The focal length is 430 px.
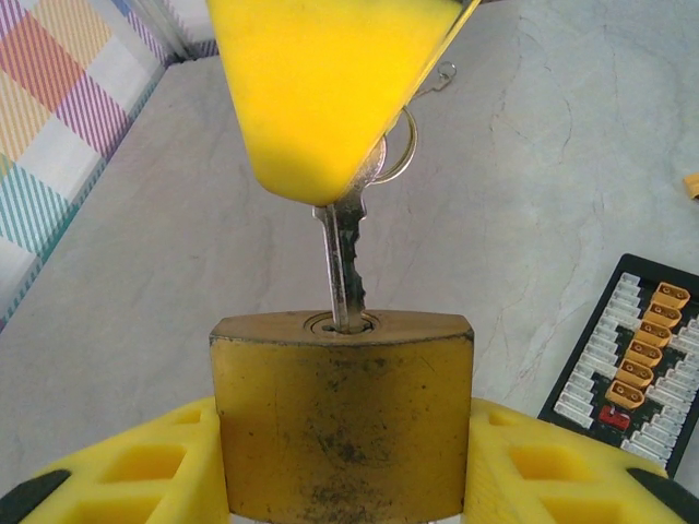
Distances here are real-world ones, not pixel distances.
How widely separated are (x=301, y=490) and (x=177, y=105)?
0.667m

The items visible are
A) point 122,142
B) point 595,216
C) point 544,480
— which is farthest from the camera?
point 122,142

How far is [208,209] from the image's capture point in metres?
0.483

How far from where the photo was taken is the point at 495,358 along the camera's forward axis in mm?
295

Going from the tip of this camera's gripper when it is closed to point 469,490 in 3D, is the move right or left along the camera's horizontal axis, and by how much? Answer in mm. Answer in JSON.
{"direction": "right", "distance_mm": 23}

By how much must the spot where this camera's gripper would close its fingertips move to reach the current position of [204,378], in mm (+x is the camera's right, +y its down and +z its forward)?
(-120, 63, 274)

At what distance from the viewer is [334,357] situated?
0.071 meters

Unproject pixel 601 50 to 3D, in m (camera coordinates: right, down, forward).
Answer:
(0.248, -0.205, 0.408)

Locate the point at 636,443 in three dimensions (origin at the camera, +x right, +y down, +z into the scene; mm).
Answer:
(159, 98, 231)

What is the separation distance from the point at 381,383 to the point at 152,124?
2.181 feet

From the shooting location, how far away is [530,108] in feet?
1.315

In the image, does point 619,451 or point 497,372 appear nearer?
point 619,451

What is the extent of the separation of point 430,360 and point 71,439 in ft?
1.403

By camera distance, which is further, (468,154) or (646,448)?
(468,154)

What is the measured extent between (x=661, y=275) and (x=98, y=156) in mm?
694

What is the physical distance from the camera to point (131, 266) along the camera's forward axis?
1.562 feet

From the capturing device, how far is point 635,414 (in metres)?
0.240

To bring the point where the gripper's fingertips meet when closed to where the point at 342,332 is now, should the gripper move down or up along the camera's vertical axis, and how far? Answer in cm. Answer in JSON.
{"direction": "up", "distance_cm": 2.2}

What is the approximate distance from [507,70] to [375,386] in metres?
0.457

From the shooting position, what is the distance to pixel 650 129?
347 millimetres

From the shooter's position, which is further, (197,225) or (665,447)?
(197,225)

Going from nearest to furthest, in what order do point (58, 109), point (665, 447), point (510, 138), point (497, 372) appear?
1. point (665, 447)
2. point (497, 372)
3. point (510, 138)
4. point (58, 109)

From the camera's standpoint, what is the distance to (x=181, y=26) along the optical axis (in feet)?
2.375

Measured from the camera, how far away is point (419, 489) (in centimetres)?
7.6

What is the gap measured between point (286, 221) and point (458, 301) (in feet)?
0.628

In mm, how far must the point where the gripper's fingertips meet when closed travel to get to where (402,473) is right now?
20

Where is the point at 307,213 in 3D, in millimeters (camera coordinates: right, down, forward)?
(-35, -50, 426)
